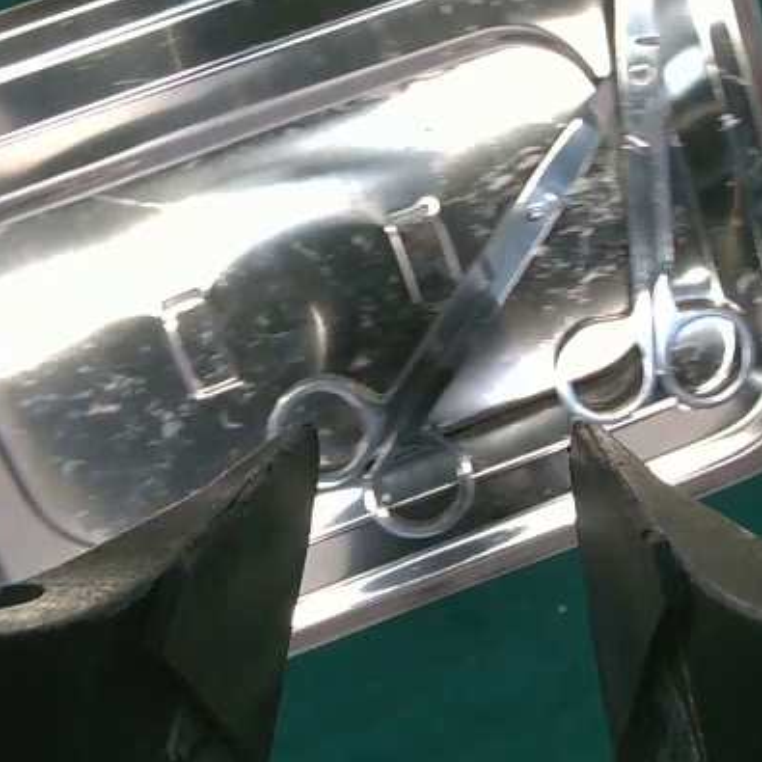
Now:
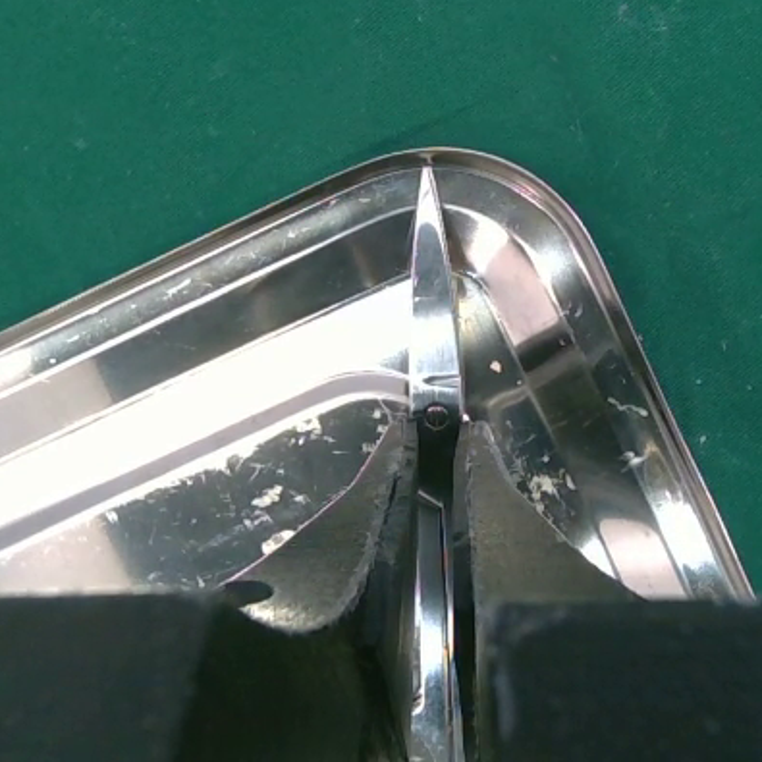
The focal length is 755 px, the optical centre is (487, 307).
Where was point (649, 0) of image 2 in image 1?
out of view
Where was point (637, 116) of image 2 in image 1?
out of view
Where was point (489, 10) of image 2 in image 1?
out of view
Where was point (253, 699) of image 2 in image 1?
on the gripper
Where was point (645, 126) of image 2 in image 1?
out of view
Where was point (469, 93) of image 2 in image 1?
out of view
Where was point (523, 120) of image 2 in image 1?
out of view
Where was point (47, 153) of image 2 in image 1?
out of view
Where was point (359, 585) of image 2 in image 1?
on the gripper
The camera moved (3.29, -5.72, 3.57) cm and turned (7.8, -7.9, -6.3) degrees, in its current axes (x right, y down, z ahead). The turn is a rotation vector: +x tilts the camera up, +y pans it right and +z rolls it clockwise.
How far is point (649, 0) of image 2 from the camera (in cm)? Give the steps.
In image 1: out of view, so can't triangulate
Depth by eye: about 14.5 cm
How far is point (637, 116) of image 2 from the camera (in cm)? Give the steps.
In image 1: out of view, so can't triangulate
Depth by eye: about 14.6 cm
